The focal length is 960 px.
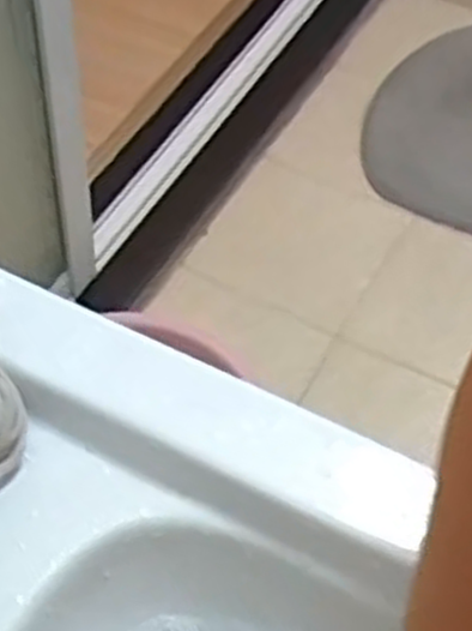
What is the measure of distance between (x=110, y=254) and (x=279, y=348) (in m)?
0.324

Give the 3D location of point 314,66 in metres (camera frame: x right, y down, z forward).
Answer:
(0.149, -0.482, 2.019)

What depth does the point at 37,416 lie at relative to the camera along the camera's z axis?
19.09 inches

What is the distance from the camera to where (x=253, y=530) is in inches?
18.21

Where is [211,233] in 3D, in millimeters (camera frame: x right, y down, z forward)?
(-44, -136, 1677)

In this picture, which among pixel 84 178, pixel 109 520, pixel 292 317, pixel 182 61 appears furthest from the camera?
pixel 182 61

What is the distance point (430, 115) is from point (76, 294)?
0.817 metres

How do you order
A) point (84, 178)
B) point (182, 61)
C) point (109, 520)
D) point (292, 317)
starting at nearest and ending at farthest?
point (109, 520)
point (292, 317)
point (84, 178)
point (182, 61)

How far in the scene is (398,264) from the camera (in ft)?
5.495

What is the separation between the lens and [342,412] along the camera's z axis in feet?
4.862

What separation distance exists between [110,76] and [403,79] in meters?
0.577

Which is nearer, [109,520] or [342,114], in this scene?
[109,520]

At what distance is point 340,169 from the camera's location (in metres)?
1.831

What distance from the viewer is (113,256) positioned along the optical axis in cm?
162.7

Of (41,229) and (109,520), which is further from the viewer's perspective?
(41,229)

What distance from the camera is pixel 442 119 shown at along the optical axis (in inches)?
76.50

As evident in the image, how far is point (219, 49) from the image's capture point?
79.12 inches

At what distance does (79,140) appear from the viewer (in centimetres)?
170.5

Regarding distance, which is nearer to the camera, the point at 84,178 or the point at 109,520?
the point at 109,520

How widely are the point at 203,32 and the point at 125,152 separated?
1.257ft

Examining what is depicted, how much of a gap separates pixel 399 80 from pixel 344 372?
27.97 inches

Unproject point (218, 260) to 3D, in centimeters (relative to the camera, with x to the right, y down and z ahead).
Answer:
(-3.1, -8.9, 165.0)

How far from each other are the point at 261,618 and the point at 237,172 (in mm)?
1375
